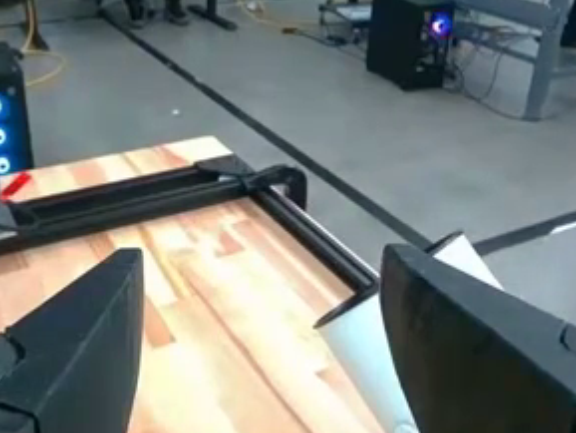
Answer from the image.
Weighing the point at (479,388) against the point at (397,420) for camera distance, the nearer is the point at (479,388).
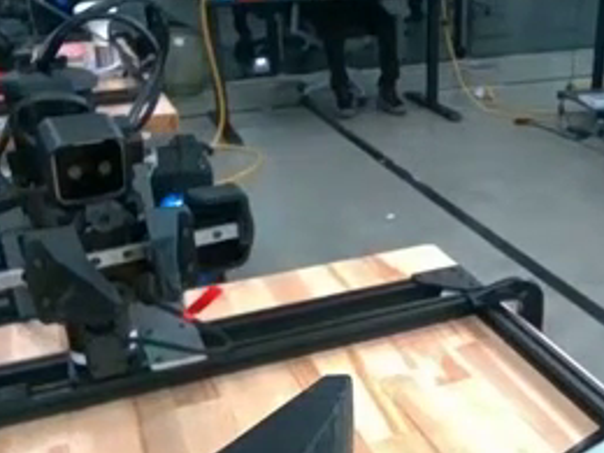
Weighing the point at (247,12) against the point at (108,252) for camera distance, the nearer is the point at (108,252).
